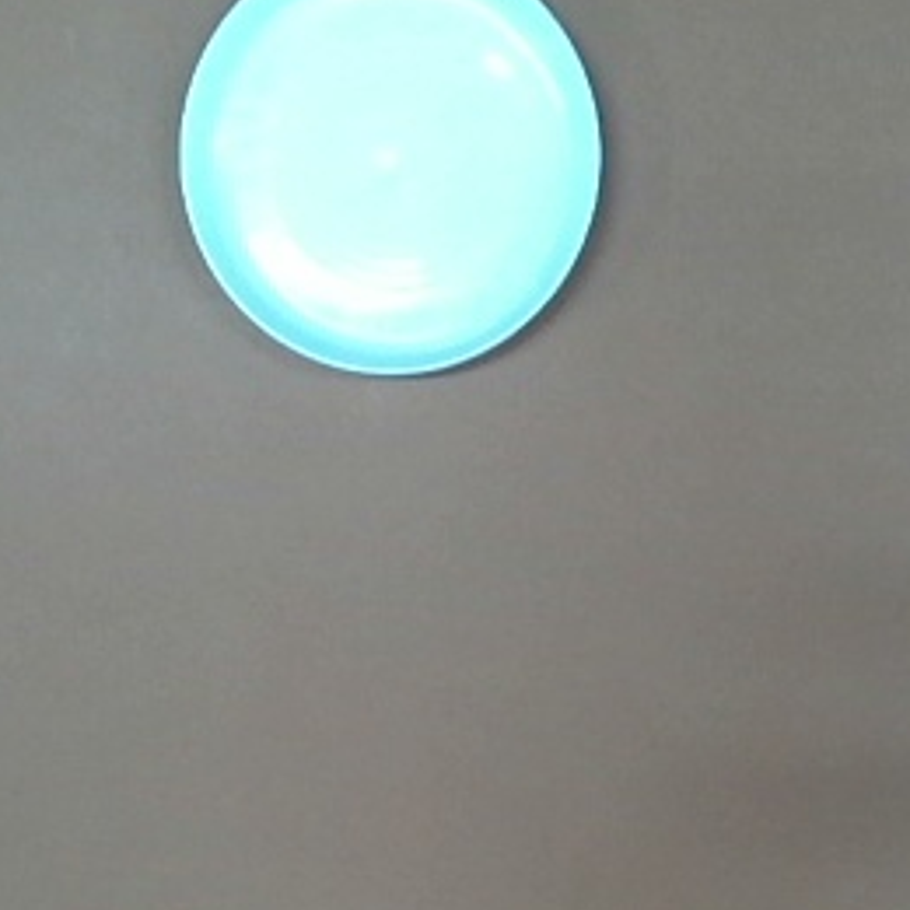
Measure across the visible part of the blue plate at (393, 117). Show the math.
Actual size ≈ 18.5 cm
Opposite edges: (180, 155), (600, 155)
Apparent size = 600 - 180 = 420 px
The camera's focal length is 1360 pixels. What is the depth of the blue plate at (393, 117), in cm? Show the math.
Depth = focal length · actual size / apparent size = 1360 · 18.5 / 420 = 59.9 cm
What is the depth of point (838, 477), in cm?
62.6
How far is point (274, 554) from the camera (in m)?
0.641
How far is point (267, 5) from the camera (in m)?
0.586
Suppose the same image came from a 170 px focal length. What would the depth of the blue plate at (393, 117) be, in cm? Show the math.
Depth = focal length · actual size / apparent size = 170 · 18.5 / 420 = 7.5 cm
